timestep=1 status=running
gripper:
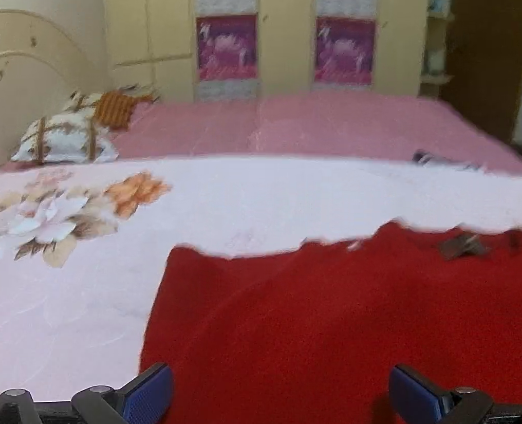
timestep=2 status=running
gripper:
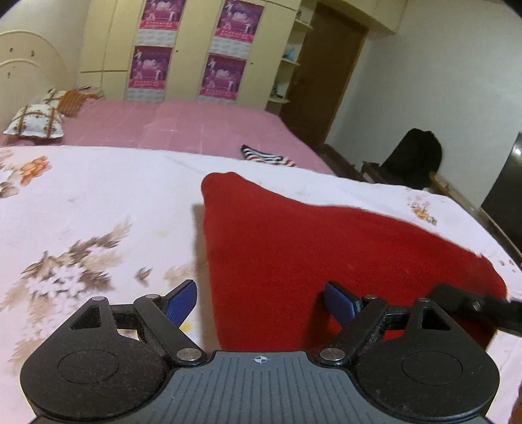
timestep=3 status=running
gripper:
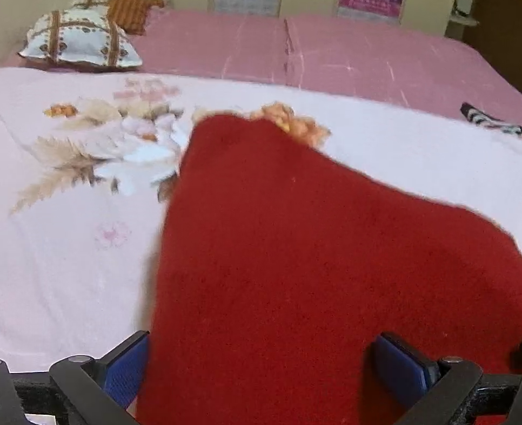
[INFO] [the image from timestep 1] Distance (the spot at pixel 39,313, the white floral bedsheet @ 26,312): 1.2 centimeters
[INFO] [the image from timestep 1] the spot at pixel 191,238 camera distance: 29.5 centimeters
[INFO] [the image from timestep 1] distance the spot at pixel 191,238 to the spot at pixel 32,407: 22.3 centimeters
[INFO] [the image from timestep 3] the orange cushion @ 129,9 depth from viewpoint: 148.1 centimeters
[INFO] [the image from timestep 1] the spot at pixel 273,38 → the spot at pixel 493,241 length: 231.0 centimeters
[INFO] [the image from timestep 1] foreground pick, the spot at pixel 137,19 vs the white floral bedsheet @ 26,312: The white floral bedsheet @ 26,312
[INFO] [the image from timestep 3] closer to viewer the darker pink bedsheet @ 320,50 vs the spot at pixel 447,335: The spot at pixel 447,335
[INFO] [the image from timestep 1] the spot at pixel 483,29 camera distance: 248.8 centimeters
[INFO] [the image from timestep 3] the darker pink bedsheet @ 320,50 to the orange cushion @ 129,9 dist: 84.8 centimeters
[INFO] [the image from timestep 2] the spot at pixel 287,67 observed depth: 246.9 centimeters
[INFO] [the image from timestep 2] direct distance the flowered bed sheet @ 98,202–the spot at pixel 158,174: 10.4 centimeters
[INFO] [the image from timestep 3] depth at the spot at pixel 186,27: 153.7 centimeters
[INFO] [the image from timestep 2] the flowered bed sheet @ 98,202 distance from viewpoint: 24.5 centimeters
